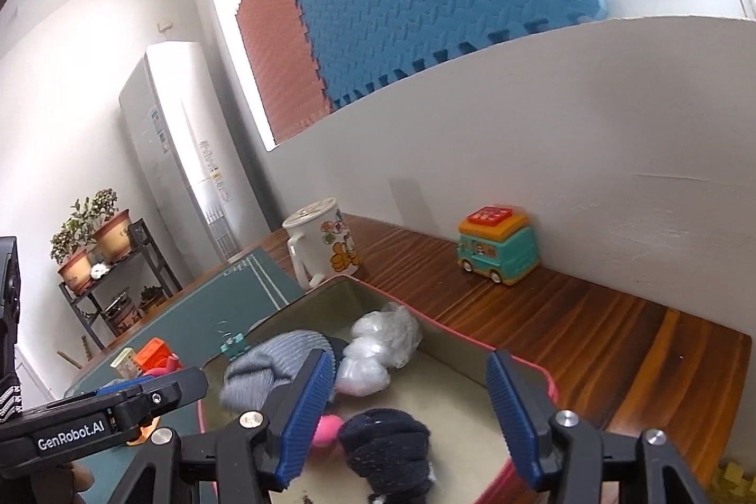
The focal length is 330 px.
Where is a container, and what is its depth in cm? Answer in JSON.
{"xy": [481, 503], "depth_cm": 10.0}
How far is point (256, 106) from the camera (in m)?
1.033
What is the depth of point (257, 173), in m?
1.460
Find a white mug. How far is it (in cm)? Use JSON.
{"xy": [322, 250], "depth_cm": 42.3}
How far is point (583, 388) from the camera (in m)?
0.188
